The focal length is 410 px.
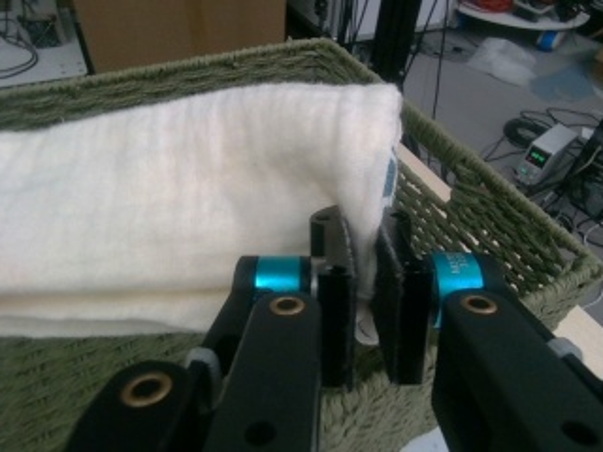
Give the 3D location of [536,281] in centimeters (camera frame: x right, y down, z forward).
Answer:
(12.6, 3.0, 21.6)

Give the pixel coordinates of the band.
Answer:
(281, 275)

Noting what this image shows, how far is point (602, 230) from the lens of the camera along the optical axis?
4.250ft

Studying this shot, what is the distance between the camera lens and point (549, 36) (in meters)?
2.200

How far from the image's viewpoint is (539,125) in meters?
1.723

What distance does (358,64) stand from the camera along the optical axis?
0.299 m

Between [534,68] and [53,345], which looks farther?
[534,68]

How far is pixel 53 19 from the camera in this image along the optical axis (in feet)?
5.197

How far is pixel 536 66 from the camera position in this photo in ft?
6.889

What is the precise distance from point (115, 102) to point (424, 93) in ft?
5.973

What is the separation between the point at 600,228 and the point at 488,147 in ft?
1.654

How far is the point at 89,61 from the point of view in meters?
1.545

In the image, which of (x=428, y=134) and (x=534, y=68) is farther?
(x=534, y=68)

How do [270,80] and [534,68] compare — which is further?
[534,68]

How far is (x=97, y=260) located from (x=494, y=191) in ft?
0.658

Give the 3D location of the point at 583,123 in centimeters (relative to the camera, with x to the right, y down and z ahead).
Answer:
(125.6, -45.8, 177.2)

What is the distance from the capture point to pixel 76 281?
165mm

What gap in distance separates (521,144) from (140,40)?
1.493m
